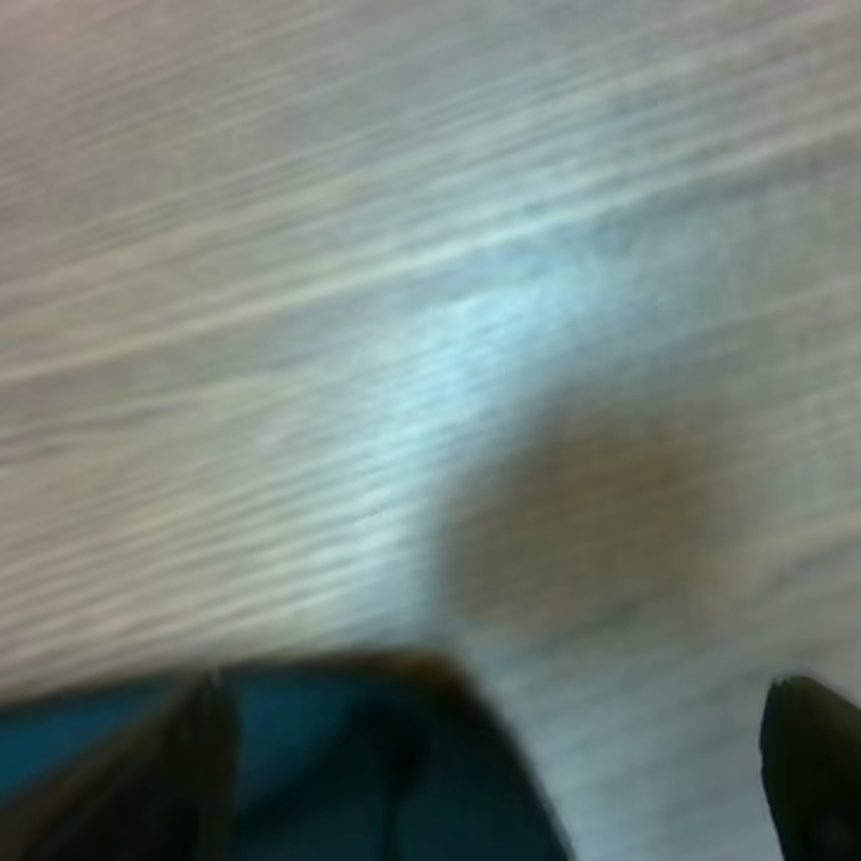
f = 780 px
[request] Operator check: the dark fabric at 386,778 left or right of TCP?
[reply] Left.
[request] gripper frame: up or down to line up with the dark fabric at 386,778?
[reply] Down.
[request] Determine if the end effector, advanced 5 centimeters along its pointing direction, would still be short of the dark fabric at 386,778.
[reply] Yes.
